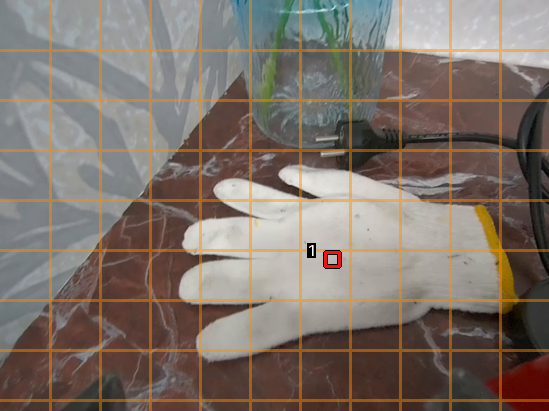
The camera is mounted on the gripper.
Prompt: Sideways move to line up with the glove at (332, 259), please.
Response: right: 33 millimetres

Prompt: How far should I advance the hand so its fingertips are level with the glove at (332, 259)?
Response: approx. 111 millimetres

